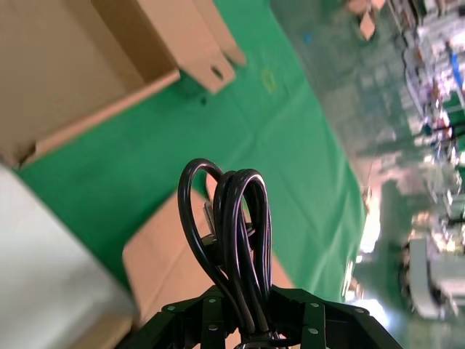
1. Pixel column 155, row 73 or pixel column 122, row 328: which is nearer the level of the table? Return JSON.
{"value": "pixel column 155, row 73"}
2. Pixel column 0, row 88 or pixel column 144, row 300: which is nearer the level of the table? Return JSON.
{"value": "pixel column 0, row 88"}
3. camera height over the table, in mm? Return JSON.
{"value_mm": 278}
